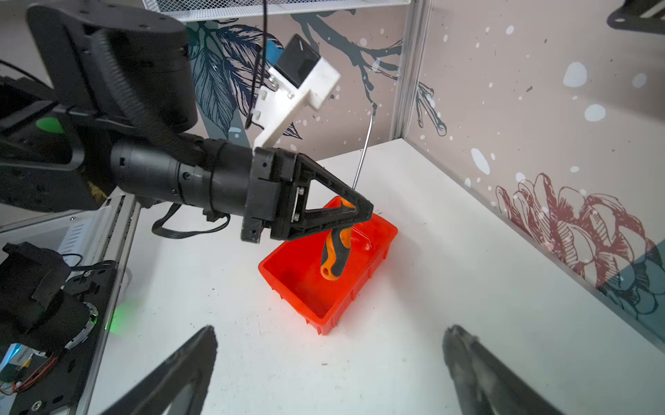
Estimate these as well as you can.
Prompt: How big is the sideways gap from the hand to the screwdriver, and which way, in centimeters? A rough figure will do. Don't use digits.
Response: Right one centimetre.

